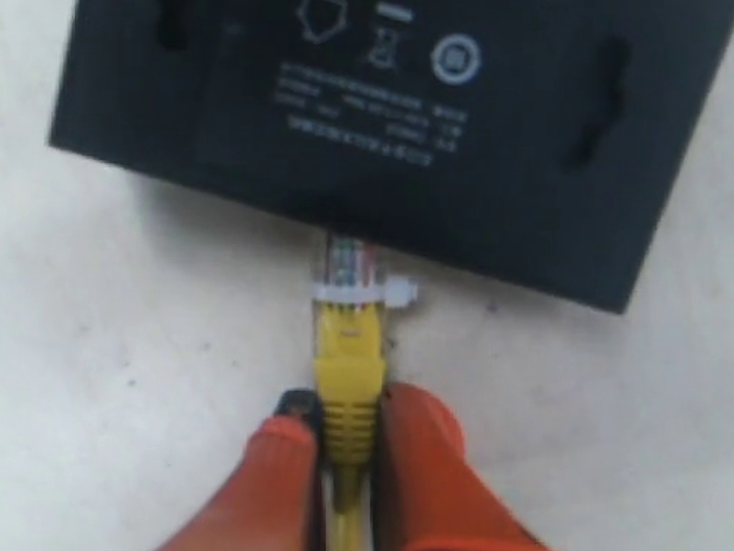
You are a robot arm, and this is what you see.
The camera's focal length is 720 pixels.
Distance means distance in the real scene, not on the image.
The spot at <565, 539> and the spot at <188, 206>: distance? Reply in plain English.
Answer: approx 8.9 centimeters
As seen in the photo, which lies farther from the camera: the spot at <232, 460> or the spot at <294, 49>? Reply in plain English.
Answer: The spot at <232, 460> is deeper.
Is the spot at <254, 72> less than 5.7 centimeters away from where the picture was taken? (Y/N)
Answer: N
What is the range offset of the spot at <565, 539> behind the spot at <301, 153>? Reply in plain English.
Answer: Estimated 3.7 centimeters.
